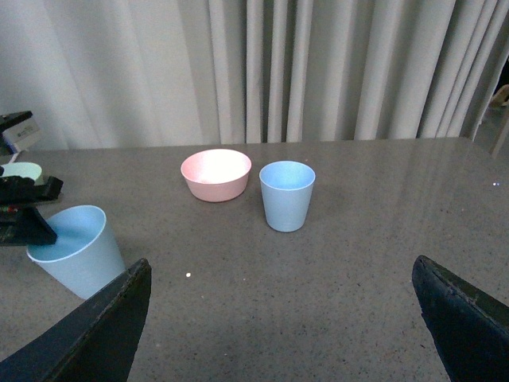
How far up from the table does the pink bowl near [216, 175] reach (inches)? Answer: ~1.7 inches
